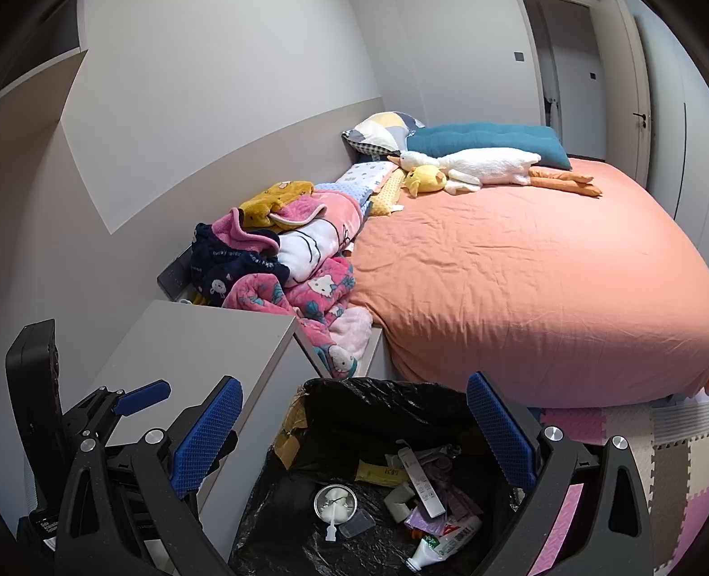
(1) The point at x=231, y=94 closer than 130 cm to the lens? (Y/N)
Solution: Y
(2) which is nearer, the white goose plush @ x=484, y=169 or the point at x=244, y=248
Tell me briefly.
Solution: The point at x=244, y=248, it seems.
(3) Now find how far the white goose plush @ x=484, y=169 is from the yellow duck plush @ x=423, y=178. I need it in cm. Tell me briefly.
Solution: My estimate is 32 cm.
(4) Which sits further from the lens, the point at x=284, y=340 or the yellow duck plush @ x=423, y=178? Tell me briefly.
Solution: The more distant is the yellow duck plush @ x=423, y=178.
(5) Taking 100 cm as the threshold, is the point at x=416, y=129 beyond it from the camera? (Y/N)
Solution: Y
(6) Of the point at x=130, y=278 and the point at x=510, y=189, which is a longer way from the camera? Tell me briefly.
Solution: The farther one is the point at x=510, y=189.
